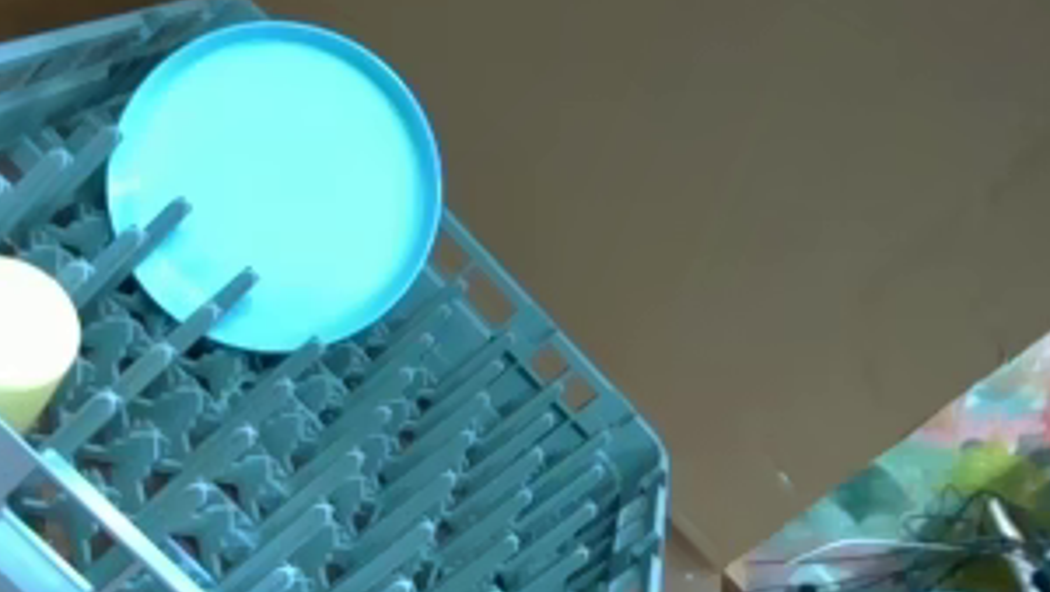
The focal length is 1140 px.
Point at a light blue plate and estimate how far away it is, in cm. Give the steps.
Position in the image: (274, 124)
Edges: (110, 185), (439, 185)
Size in the image = 439 − 110 = 329 px
Physical size ≈ 18.5 cm
Depth = focal length × physical size ÷ size in the image = 1140 × 18.5 ÷ 329 = 64.1 cm
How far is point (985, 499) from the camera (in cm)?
250.5
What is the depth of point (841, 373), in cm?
102.2
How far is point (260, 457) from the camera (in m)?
0.63
